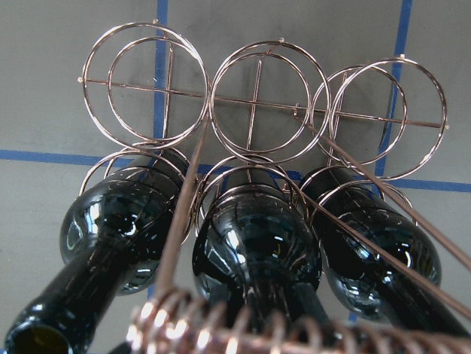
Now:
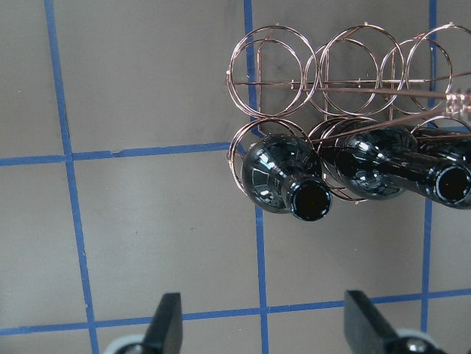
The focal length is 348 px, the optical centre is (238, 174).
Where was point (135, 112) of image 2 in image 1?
[5, 104]
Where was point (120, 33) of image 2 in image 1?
out of view
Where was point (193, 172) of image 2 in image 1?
[75, 188]
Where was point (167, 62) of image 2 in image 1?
[51, 45]
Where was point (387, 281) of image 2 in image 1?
hidden
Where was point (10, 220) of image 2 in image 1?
out of view
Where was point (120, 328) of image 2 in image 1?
out of view
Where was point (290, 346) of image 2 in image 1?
out of view
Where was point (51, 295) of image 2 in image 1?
out of view
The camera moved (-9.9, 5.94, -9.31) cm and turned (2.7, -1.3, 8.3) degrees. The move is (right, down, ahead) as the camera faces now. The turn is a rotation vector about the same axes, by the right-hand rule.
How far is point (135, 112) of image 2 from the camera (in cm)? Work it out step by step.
Same point in image 1: (5, 104)
Lens distortion: small
With the camera's turn undone = (5, 104) rotated by (-2.7, 1.3, -8.3) degrees = (11, 155)
Parallax in x = 11 - 135 = -124 px
Pixels from centre = 11 - 238 = -227 px
Depth = (focal length · move right - pixels from centre · move ahead) / parallax = (348 · (-9.9) - (-227) · (-9.31)) / (-124) = (-3445.2 - 2113.37) / (-124) = -5558.57 / (-124) = 44.8 cm
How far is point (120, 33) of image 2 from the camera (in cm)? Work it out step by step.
Same point in image 1: out of view, so can't triangulate
Estimated depth ≈ 42.9 cm
